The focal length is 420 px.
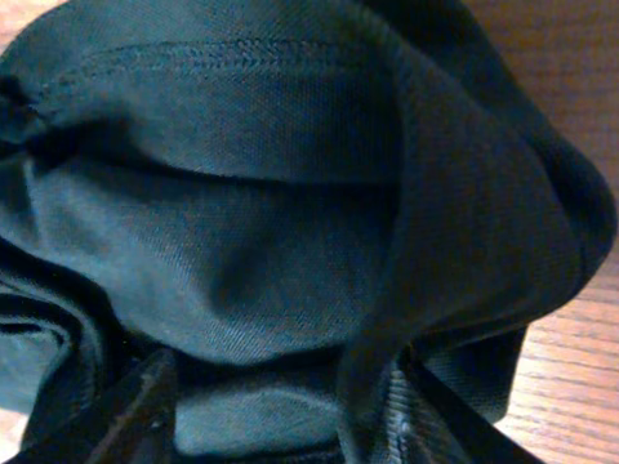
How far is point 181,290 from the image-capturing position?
9.8 cm

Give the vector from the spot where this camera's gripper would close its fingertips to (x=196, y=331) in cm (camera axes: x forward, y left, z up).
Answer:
(0.8, 2.2, 1.0)

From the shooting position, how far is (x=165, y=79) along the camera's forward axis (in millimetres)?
96

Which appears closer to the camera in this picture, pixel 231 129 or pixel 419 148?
pixel 419 148

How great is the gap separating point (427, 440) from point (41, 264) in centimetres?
11.2

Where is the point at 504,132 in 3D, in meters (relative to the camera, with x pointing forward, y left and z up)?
(0.083, -0.038, 0.019)

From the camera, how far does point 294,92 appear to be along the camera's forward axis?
0.089 metres

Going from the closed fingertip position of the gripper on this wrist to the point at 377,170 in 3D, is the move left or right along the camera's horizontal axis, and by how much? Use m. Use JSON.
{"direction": "right", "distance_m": 0.021}

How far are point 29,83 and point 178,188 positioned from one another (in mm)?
55

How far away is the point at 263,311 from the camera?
0.094 meters

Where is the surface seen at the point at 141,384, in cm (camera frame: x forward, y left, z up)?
(7.2, 3.0, -2.7)

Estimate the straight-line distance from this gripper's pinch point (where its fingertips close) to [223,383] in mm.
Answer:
20

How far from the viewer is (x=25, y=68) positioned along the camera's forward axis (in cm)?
10.6

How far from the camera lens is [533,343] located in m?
0.123

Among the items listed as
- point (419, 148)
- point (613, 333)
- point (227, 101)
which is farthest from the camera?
point (613, 333)

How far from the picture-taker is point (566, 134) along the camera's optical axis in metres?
0.102

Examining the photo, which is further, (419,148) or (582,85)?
(582,85)

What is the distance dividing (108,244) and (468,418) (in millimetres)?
88

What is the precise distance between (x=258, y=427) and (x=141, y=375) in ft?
0.151

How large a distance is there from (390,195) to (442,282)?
25mm

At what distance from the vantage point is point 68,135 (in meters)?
0.113

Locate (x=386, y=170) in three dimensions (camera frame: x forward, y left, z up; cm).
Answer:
(9.3, -1.7, 1.3)

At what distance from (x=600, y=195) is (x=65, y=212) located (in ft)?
0.412

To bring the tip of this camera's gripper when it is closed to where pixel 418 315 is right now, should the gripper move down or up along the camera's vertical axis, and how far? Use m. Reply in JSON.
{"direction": "up", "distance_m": 0.019}

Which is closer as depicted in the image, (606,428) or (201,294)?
(201,294)

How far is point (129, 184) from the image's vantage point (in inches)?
3.97

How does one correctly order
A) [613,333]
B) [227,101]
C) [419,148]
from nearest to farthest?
[419,148], [227,101], [613,333]
